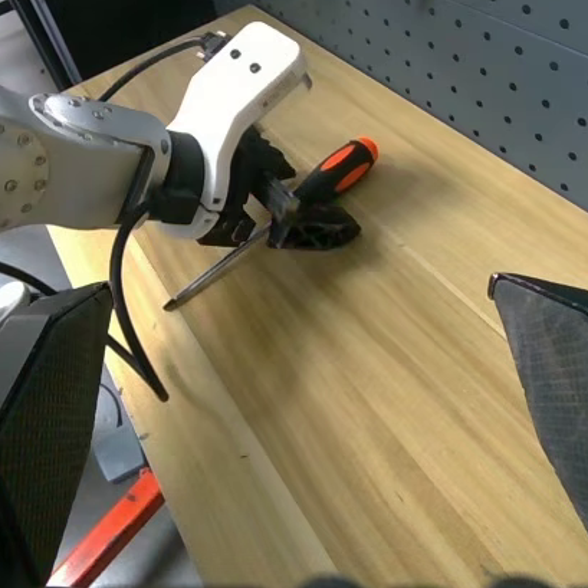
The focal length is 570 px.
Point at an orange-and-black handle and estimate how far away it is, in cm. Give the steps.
Location: (347, 166)
Edges: (327, 159), (349, 187)
Size in the image = sqrt((349 - 327)^2 + (187 - 159)^2) = 36 px
Actual size ≈ 2.5 cm
Depth = focal length * actual size / size in the image = 570 * 2.5 / 36 = 39.6 cm
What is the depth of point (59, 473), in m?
0.08
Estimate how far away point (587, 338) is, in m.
0.08
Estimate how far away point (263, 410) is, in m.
0.31
